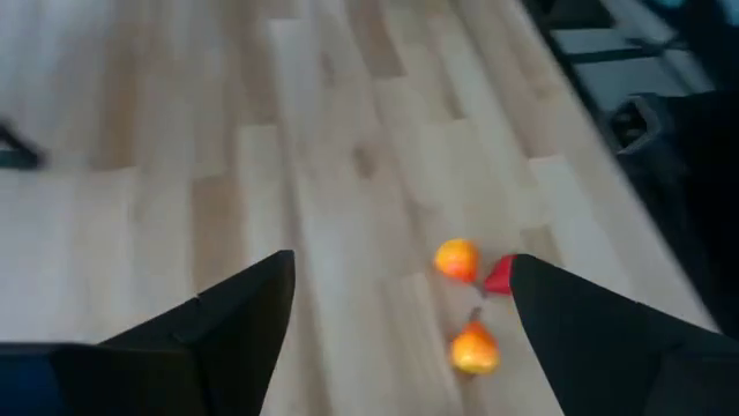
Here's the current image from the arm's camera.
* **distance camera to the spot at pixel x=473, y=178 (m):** 0.35
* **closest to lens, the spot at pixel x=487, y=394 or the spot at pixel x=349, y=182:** spot at pixel x=487, y=394
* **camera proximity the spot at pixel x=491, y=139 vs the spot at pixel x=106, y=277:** spot at pixel x=106, y=277
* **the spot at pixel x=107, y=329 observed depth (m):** 0.26
